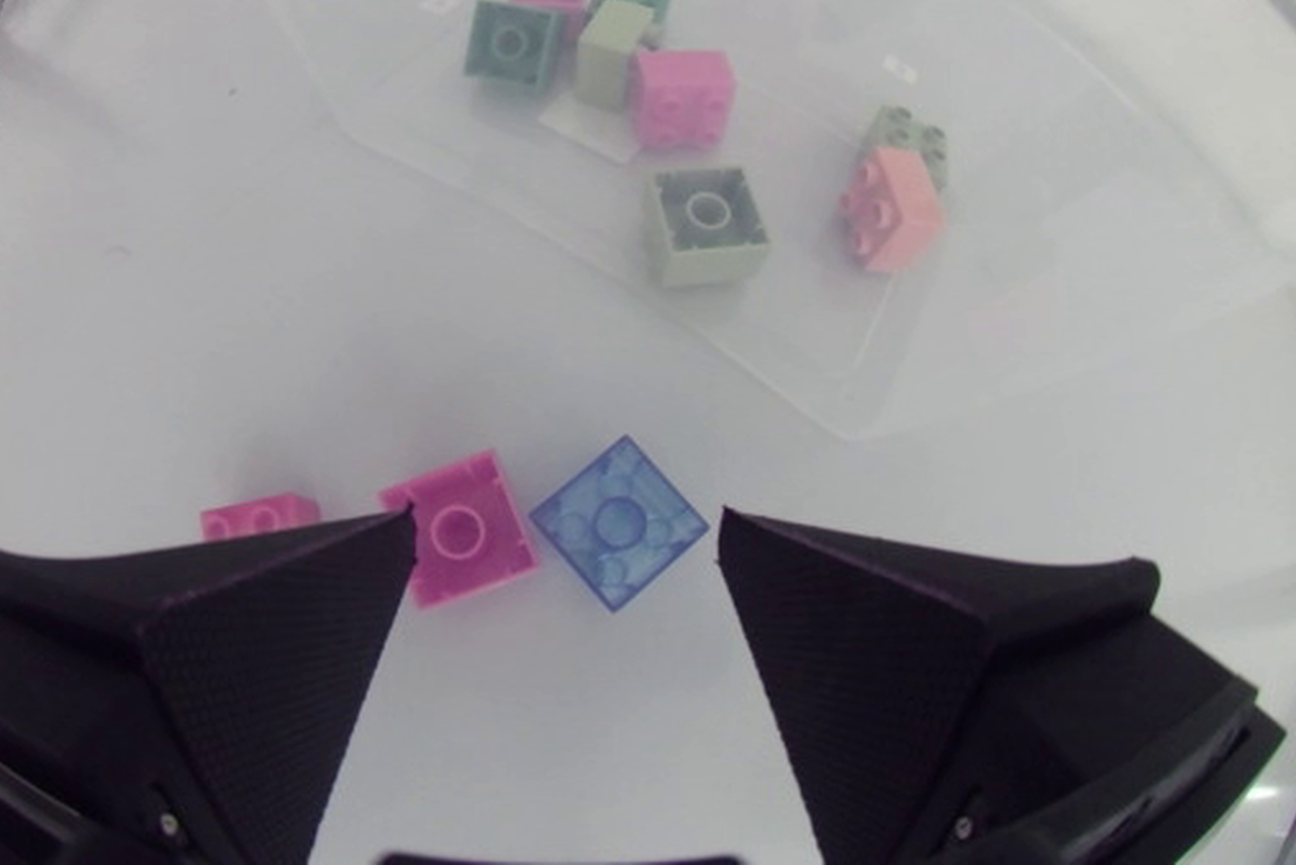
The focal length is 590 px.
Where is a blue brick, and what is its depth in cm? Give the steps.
Location: (617, 519)
Edge pixels: (577, 475), (662, 571)
Size in the image = √((662 − 577)² + (571 − 475)²) = 128 px
Real size ≈ 3.1 cm
Distance = focal length × real size ÷ size in the image = 590 × 3.1 ÷ 128 = 14.3 cm
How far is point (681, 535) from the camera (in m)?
0.135
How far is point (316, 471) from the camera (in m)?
0.159
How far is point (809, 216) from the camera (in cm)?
19.4
